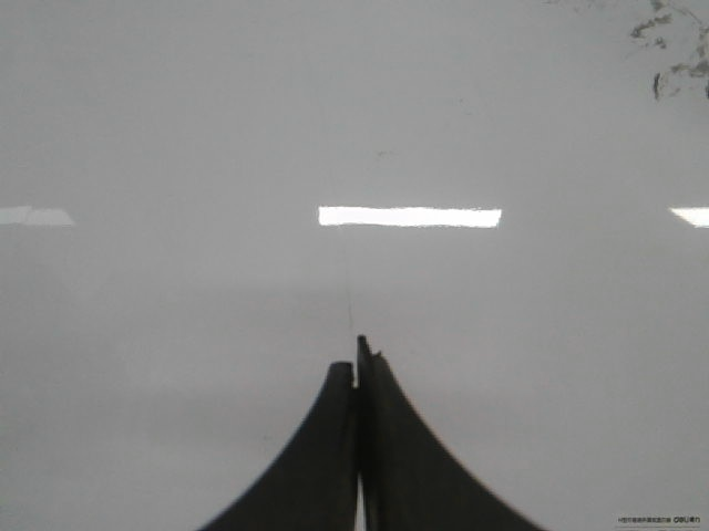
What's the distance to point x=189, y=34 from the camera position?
Maybe 32.1 centimetres.
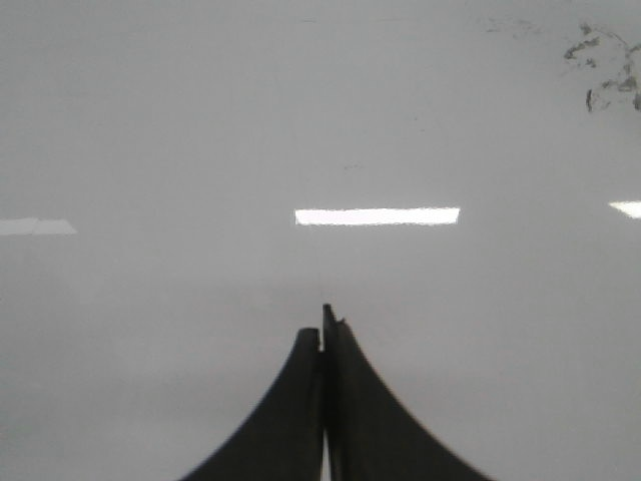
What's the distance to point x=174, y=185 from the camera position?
Maybe 32.8 centimetres.
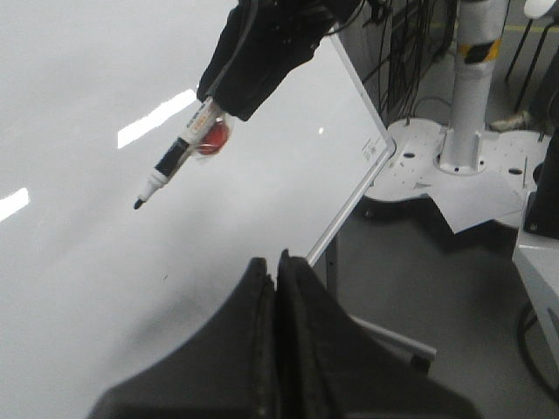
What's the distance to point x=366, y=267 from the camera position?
Maybe 170.4 centimetres.
